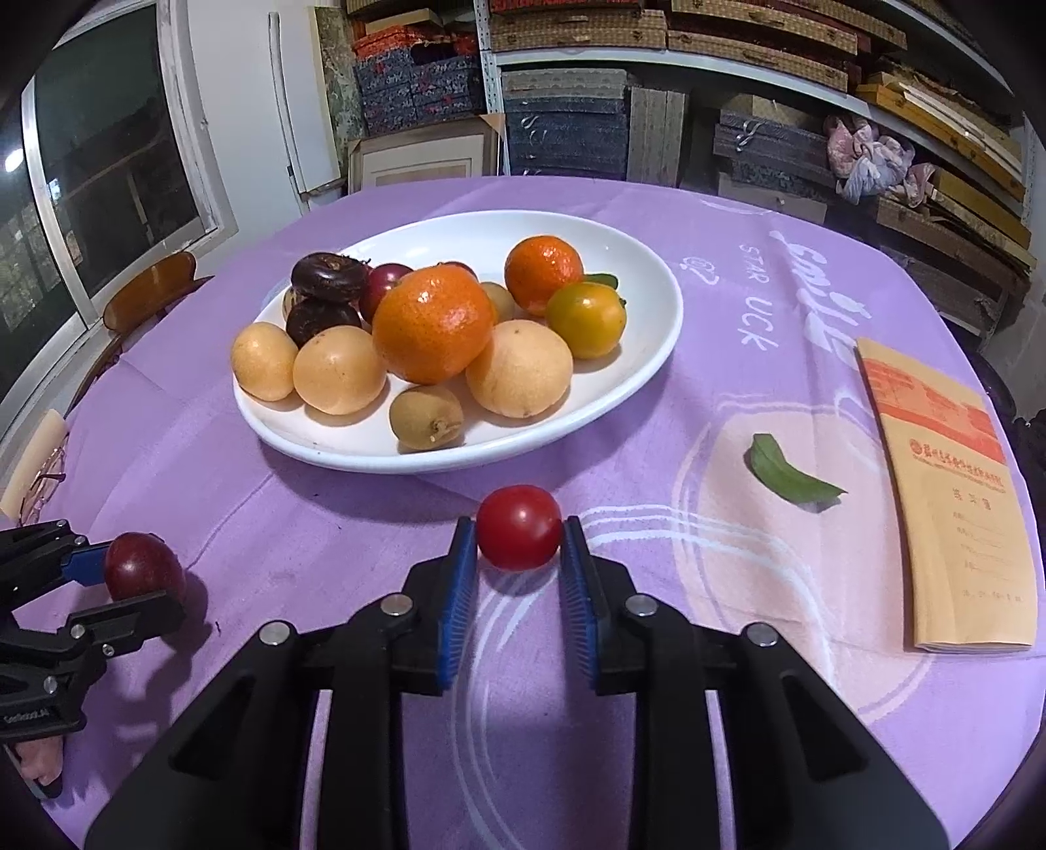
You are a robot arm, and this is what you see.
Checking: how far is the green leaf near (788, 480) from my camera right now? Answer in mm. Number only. 142
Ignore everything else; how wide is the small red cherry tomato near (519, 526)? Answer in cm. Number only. 2.7
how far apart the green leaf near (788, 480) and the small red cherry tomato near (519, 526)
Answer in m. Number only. 0.118
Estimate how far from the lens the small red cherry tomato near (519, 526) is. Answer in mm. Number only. 116
